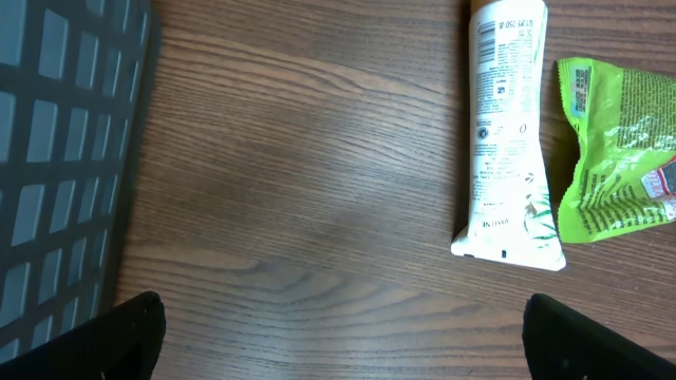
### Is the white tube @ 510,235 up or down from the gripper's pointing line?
down

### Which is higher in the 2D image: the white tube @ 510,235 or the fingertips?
the white tube @ 510,235

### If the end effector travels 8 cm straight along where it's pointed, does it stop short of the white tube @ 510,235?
yep

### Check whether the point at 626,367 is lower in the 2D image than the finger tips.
yep

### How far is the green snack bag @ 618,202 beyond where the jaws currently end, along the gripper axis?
15.6 cm

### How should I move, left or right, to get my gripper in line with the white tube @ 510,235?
right

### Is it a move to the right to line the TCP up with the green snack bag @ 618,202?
yep

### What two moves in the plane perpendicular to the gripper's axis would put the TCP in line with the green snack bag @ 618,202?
right by 21.0 cm, down by 4.8 cm

